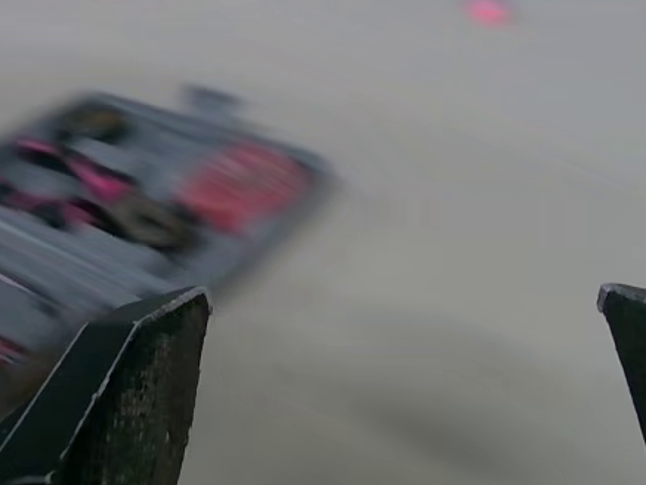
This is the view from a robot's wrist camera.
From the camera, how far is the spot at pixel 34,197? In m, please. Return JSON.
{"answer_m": 0.30}
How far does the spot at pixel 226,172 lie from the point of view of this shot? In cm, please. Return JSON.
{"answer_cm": 31}
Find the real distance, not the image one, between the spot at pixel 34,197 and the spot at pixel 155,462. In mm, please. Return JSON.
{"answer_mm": 263}
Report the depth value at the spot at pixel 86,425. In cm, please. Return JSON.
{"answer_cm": 6}
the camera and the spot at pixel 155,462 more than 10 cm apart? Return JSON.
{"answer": false}
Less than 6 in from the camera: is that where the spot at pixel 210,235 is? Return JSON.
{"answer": false}
